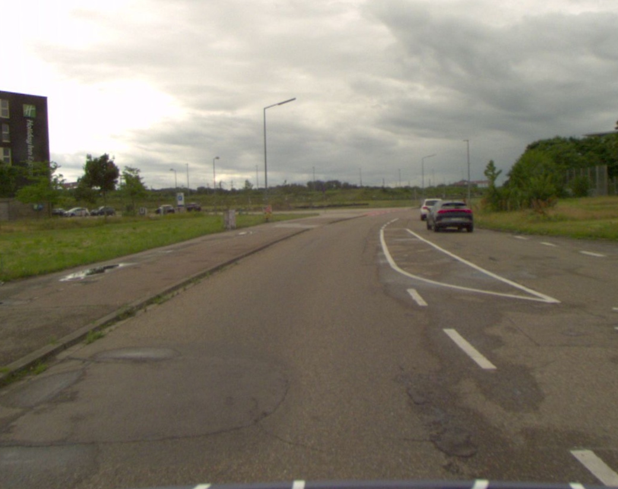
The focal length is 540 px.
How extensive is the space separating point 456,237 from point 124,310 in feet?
55.5

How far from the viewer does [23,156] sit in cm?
6754

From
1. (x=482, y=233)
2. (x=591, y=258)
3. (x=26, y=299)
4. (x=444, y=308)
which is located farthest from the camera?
(x=482, y=233)

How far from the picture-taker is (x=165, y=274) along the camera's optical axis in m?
12.5

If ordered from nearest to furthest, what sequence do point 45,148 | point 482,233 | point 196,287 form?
point 196,287 → point 482,233 → point 45,148

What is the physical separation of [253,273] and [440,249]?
7394 mm

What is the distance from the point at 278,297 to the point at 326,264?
4.93m

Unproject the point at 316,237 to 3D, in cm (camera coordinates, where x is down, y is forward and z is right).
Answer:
(-33, 2372, 31)

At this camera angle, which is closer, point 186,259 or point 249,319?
point 249,319

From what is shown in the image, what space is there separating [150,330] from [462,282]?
256 inches

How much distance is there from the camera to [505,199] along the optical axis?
35848 millimetres

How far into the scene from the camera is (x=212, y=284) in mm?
11324

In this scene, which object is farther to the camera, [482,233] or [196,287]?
[482,233]

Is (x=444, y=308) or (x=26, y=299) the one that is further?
(x=26, y=299)

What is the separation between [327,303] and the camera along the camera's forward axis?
29.6ft

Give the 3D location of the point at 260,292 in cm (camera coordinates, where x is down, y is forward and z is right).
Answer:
(89, 1027, -94)

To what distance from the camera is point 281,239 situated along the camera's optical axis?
2270 centimetres

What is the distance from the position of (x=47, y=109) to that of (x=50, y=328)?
237 ft

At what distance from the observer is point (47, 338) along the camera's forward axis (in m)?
6.84

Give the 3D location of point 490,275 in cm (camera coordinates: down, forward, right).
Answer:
(65, 1194, 395)

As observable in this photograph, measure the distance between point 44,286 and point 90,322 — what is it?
14.4 feet

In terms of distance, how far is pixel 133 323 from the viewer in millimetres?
7885

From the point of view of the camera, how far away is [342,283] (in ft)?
36.9
